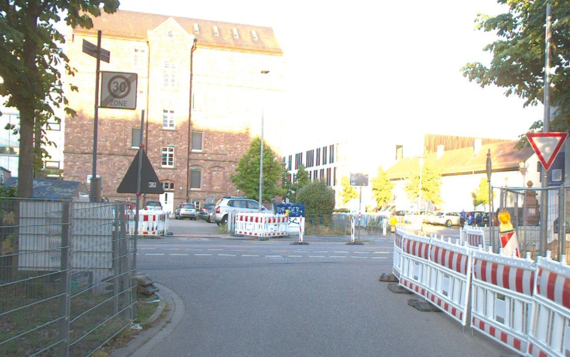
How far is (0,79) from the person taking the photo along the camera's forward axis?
950 cm

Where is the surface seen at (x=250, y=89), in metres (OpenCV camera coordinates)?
(-3.73, -9.02, 74.08)

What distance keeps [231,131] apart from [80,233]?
219ft

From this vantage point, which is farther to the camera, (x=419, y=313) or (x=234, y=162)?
(x=234, y=162)

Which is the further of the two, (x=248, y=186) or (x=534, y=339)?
(x=248, y=186)

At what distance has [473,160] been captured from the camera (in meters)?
76.7

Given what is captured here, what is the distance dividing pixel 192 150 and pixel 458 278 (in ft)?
210

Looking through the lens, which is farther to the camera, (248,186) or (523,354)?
(248,186)

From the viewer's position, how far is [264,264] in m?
18.5

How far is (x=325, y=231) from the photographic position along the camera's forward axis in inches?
1480

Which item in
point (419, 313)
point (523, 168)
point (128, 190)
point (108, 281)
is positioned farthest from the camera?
point (128, 190)

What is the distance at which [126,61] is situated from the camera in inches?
2796

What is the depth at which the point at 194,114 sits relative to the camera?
72.8 metres

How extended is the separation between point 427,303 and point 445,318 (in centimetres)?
68

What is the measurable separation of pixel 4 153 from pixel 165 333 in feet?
209

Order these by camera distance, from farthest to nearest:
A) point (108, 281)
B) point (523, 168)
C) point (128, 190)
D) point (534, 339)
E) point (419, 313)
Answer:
point (128, 190) → point (523, 168) → point (419, 313) → point (108, 281) → point (534, 339)

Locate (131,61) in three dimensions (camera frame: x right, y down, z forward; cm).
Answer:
(-1563, -1132, 7108)

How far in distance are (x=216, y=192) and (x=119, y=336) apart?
6512cm

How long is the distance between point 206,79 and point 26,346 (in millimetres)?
66926

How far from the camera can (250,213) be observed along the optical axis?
39.7 metres

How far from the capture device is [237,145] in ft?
241

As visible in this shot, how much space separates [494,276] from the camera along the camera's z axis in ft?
26.7

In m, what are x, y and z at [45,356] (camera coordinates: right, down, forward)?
(-2.41, 1.71, 6.98)
